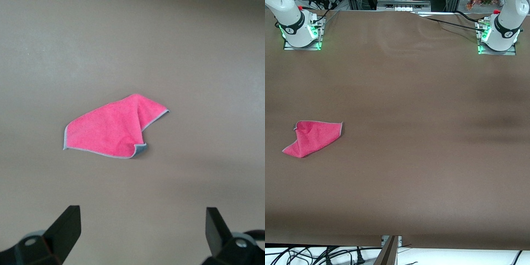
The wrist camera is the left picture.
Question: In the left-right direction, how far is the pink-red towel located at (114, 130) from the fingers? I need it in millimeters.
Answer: Looks like 105 millimeters left.

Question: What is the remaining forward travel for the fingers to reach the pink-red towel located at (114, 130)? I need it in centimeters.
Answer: About 40.9 centimeters.

